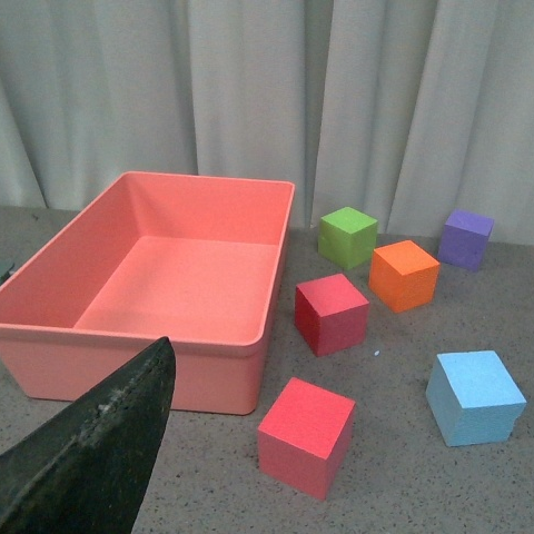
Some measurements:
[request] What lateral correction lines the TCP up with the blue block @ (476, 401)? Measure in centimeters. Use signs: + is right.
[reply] 12.7
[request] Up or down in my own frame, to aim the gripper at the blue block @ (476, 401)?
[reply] down
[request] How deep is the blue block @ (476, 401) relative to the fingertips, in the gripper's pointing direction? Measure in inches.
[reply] 7.6
